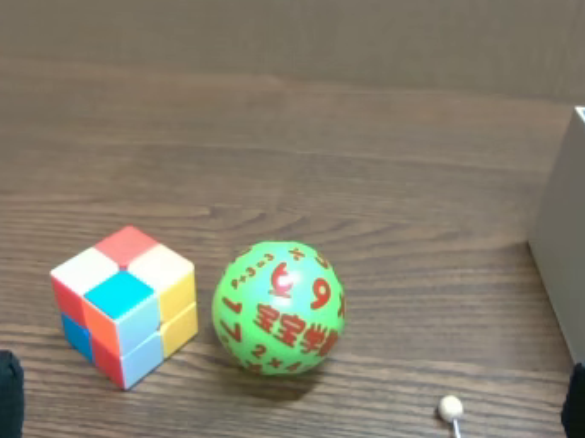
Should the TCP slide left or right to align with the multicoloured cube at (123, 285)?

I'd say left.

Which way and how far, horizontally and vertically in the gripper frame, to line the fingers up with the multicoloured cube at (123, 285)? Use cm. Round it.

You'd move 8 cm to the left and 8 cm down.

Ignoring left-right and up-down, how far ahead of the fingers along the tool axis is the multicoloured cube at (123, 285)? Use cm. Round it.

Around 14 cm to go.

